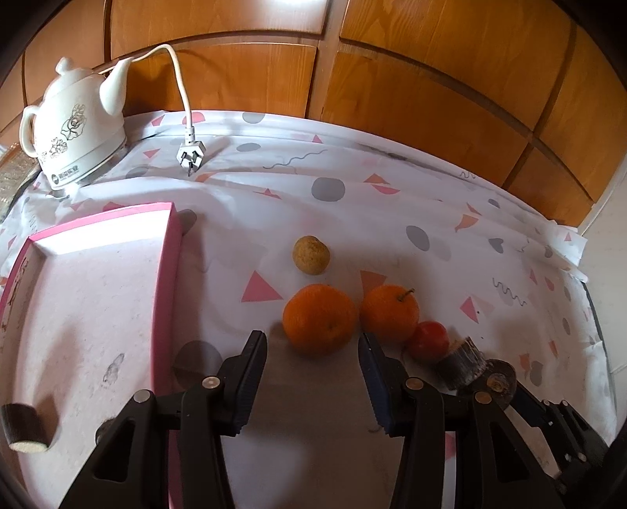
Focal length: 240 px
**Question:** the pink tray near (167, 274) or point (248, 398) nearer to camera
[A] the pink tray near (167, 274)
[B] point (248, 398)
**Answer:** [B] point (248, 398)

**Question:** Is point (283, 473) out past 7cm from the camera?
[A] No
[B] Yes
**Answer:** [B] Yes

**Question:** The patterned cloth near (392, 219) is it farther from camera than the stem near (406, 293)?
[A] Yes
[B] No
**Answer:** [A] Yes

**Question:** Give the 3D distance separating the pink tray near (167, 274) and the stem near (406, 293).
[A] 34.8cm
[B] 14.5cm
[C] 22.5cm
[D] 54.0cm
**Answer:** [B] 14.5cm

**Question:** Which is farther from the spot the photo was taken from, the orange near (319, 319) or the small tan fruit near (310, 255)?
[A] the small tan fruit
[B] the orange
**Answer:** [A] the small tan fruit

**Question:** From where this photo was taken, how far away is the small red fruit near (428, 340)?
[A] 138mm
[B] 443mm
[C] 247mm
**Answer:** [A] 138mm

